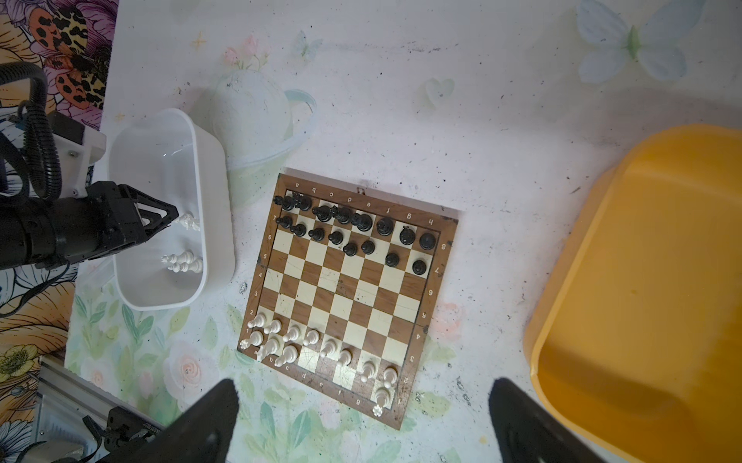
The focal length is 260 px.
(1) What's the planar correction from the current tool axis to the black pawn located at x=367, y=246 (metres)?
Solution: It's 0.007 metres right and 0.055 metres down.
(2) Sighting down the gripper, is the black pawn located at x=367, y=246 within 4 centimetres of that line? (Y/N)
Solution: N
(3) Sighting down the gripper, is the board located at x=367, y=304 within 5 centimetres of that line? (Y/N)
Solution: N
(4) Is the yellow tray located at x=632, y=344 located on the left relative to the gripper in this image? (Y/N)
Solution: N
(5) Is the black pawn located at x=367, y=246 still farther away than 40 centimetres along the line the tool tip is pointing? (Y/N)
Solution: N
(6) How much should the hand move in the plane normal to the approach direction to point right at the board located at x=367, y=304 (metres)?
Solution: Shift 0.007 metres right and 0.116 metres down.
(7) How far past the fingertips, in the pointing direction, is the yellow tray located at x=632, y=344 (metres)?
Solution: Still 0.122 metres.
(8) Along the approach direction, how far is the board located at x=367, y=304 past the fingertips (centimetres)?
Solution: 18.9 centimetres from the fingertips.
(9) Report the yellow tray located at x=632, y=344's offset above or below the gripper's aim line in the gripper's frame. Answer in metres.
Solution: It's 0.109 metres down.
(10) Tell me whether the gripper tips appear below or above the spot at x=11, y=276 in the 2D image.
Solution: In the 2D image, the gripper tips are below the spot at x=11, y=276.
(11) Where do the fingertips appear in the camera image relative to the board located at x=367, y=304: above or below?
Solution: In the camera image, the fingertips are below the board located at x=367, y=304.
